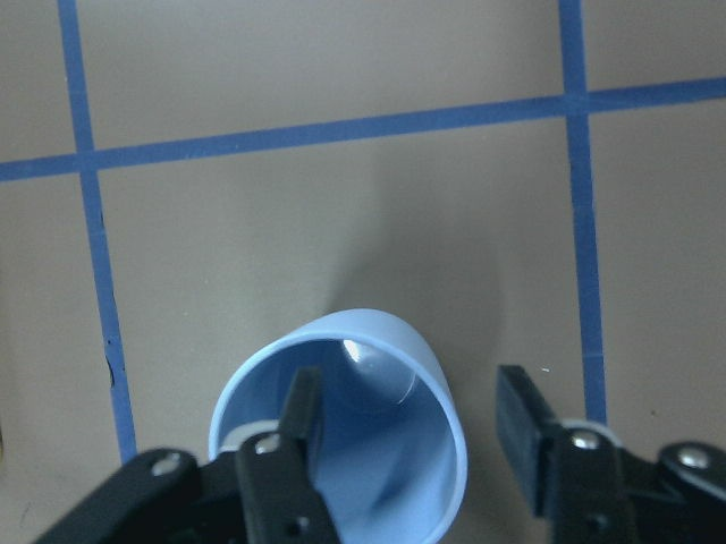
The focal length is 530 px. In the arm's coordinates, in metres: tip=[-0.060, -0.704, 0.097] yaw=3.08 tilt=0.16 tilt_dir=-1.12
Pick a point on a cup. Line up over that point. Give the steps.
Cup: at (373, 341)
Going straight down, the gripper lands at: (417, 341)
Gap right in the image ≈ -0.013 m
Gap up in the image ≈ 0.014 m
Image right, in the arm's axes = (cos(yaw), sin(yaw)) = (cos(3.08), sin(3.08)) = (-0.998, 0.062)
Image up, in the arm's axes = (-sin(yaw), cos(yaw)) = (-0.062, -0.998)
Move = gap right × image right + gap up × image up = -0.013 × (-0.998, 0.062) + 0.014 × (-0.062, -0.998) = (0.012, -0.015) m
Goal = tip + move = (-0.060, -0.704) + (0.012, -0.015) = (-0.048, -0.719) m
Length of the move = √(0.012² + (-0.015)²) = 0.019 m
Lined up before moving (within 0.02 m)? 0.019 < 0.02, so yes
